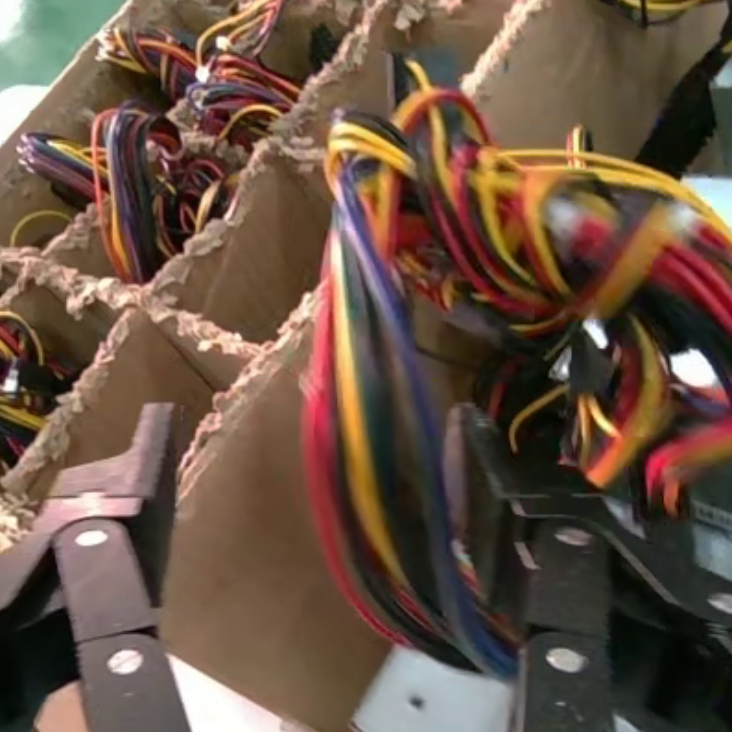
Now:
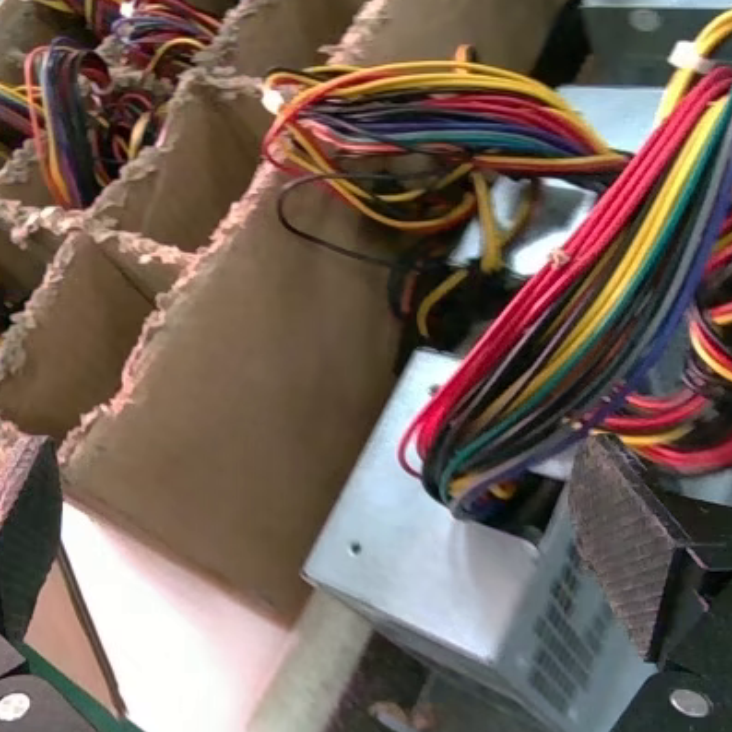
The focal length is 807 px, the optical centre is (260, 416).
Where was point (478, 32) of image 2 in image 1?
[584, 110]
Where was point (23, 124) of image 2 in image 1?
[87, 187]
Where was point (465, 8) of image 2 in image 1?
[572, 84]
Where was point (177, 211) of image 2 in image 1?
[244, 289]
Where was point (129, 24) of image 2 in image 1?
[204, 89]
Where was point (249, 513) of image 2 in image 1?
[304, 635]
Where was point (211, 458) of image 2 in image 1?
[264, 576]
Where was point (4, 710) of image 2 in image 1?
on the gripper
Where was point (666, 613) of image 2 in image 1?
on the gripper
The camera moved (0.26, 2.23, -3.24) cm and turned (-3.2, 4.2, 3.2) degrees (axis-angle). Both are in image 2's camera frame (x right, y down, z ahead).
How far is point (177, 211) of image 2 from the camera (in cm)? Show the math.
Match in image 1: (244, 289)
Lens distortion: small
Without the rotation = (244, 289) rotated by (3.2, -4.2, -3.2) degrees = (176, 244)
Parallax in y = 244 - 211 = 33 px
Pixels from centre = 244 - 416 = -172 px
Depth = (focal length * move down - pixels from centre * move ahead) / parallax = (807 * 2.23 - (-172) * (-3.24)) / 33 = (1799.61 - 557.28) / 33 = 1242.33 / 33 = 37.6 cm
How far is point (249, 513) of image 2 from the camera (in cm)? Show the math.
Match in image 1: (304, 635)
Lens distortion: small
Without the rotation = (304, 635) rotated by (3.2, -4.2, -3.2) degrees = (255, 586)
Parallax in y = 586 - 513 = 73 px
Pixels from centre = 586 - 416 = 170 px
Depth = (focal length * move down - pixels from centre * move ahead) / parallax = (807 * 2.23 - 170 * (-3.24)) / 73 = (1799.61 - (-550.8)) / 73 = 2350.41 / 73 = 32.2 cm
